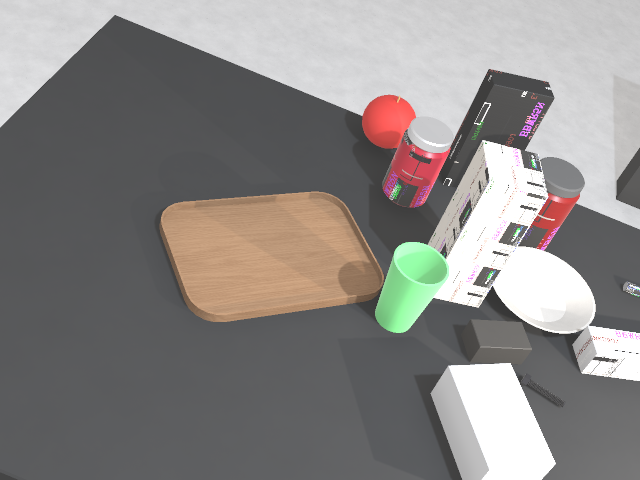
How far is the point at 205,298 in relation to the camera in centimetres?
94.9

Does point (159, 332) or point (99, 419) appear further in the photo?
point (159, 332)

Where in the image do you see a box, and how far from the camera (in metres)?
[490,424], 0.870 metres

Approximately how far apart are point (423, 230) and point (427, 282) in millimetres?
162

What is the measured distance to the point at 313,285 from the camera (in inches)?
39.65

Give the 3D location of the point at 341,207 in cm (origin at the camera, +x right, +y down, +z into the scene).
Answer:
(2.8, -4.2, 111.2)

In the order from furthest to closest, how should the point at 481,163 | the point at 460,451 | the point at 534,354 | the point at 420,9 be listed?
the point at 420,9 > the point at 534,354 > the point at 481,163 > the point at 460,451

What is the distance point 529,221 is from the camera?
37.63 inches

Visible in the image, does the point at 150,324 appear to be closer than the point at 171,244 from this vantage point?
Yes

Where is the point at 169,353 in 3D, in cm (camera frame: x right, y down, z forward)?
(-15.6, 11.8, 88.9)

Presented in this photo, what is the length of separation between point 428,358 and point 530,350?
12.1 centimetres

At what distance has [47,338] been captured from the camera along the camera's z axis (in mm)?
861

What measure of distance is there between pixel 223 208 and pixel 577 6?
9.736 feet

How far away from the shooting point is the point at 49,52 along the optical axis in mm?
2422

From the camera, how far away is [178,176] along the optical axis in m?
1.077

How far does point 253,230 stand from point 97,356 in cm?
26.4

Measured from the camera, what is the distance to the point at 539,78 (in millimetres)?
3088

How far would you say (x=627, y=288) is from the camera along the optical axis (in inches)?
45.31
